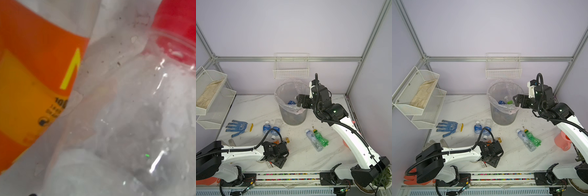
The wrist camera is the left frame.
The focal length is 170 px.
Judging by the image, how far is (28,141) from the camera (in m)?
0.078

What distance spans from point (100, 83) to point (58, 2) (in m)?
0.041

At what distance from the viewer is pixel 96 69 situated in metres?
0.094

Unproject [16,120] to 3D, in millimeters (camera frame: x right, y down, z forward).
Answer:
(-33, 9, 76)

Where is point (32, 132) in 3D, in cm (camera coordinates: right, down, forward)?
(-2.7, 1.4, 7.7)

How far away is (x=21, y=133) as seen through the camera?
3.03 inches

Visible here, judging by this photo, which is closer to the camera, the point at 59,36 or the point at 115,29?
the point at 59,36

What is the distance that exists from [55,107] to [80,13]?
4.5 cm

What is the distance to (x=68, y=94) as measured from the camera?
2.94 inches

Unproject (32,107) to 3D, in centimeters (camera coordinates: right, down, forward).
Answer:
(-2.6, 0.4, 7.5)

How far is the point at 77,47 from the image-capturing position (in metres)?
0.064

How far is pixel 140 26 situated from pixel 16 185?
4.62 inches

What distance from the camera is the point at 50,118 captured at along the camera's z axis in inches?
3.05

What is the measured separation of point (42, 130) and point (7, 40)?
0.035 metres

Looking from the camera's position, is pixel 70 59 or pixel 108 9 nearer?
pixel 70 59

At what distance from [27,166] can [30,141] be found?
0.149 feet

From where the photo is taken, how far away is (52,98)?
7.4 centimetres

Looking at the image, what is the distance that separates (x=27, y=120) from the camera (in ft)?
0.250

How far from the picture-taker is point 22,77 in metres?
0.073
